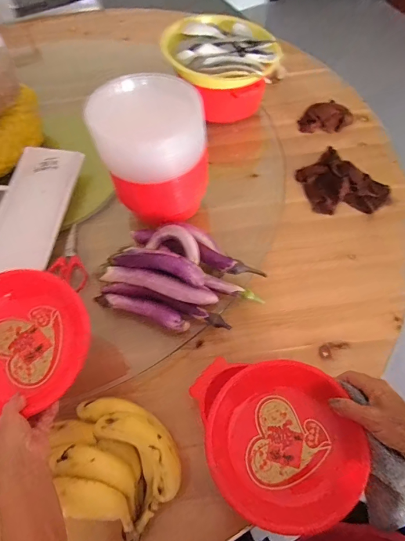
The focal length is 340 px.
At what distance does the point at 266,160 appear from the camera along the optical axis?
77.1 centimetres

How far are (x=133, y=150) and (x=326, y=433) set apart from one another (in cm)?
47.6

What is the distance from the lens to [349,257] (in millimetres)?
640

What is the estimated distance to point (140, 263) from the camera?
54.5 centimetres

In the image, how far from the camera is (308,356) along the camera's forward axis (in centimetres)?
54.7

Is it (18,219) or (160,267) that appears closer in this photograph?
(160,267)

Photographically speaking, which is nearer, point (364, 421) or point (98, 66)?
point (364, 421)

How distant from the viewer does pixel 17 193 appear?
0.681 metres

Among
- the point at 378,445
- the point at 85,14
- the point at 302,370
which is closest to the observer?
the point at 378,445

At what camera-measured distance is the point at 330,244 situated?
25.99 inches

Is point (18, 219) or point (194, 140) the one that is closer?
point (194, 140)

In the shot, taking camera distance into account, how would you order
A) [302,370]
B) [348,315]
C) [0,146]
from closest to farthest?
[302,370]
[348,315]
[0,146]

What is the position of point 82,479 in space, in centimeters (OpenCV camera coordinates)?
(-14.1, 24.7, 39.7)

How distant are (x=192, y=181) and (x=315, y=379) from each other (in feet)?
1.272

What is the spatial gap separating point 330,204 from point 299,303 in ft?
0.705

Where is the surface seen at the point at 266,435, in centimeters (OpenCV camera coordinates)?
(8.5, 21.8, 44.5)

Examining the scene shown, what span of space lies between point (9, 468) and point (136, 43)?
1.225m

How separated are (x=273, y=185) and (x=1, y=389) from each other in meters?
0.602

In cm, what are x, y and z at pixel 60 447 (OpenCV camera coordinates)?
(-18.6, 23.2, 44.2)

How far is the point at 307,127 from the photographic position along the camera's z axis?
32.51 inches

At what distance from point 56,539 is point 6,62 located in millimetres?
767

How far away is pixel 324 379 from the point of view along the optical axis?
0.433 metres

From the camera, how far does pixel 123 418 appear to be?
419 millimetres
